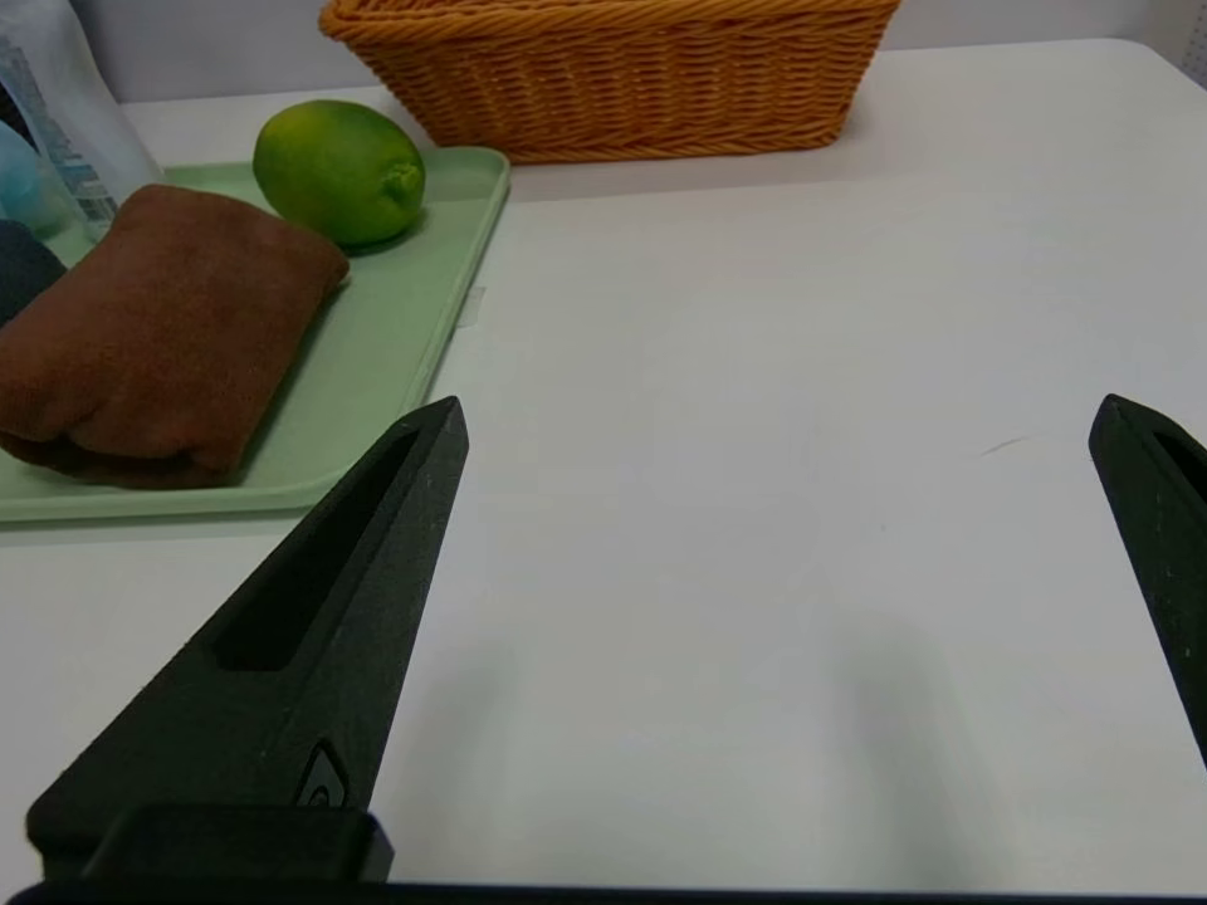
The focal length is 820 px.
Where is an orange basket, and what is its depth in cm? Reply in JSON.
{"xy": [551, 79], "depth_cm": 41.3}
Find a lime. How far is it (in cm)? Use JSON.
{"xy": [338, 167], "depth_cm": 34.6}
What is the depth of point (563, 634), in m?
0.213
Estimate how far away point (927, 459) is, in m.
0.258
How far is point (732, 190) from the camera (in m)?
0.423
